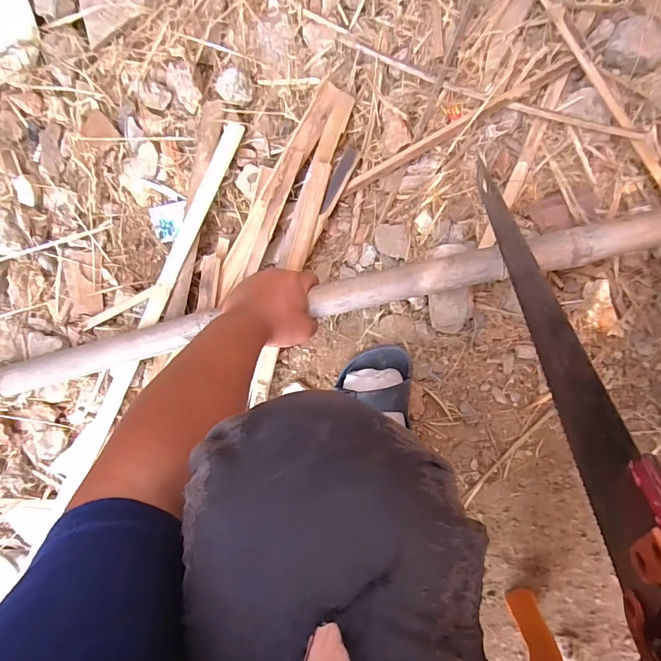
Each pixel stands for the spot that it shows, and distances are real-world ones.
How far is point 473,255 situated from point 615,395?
11.86 inches

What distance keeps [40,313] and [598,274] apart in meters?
0.773

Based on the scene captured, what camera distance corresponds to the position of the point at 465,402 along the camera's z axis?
0.594 metres

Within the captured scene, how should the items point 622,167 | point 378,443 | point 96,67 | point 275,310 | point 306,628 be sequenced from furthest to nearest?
point 96,67, point 622,167, point 275,310, point 378,443, point 306,628

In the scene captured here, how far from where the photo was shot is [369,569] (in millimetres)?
168

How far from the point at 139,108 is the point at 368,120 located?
12.44 inches

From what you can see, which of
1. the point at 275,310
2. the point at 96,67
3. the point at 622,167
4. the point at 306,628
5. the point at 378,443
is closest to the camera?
the point at 306,628

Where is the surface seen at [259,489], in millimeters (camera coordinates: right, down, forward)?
(-32, 73, 183)

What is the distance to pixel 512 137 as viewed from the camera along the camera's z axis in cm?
56.0

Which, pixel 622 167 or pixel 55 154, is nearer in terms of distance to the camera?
pixel 622 167

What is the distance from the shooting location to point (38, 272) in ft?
1.992

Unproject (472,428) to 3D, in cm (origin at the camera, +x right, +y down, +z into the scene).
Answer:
(20.7, 14.5, 59.5)

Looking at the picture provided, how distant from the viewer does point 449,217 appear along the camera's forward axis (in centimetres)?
56.6

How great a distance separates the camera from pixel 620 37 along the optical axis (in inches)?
20.60

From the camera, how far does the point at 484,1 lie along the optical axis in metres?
0.550

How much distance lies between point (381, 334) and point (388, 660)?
43.6 centimetres

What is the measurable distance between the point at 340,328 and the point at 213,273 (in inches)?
7.47

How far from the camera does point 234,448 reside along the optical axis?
0.209 metres

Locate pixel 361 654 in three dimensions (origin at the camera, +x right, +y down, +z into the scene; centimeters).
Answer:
(1.3, 13.7, 16.5)

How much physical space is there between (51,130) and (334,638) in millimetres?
724

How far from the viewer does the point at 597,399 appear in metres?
0.313

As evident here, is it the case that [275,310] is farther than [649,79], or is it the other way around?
[649,79]

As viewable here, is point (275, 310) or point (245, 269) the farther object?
point (245, 269)
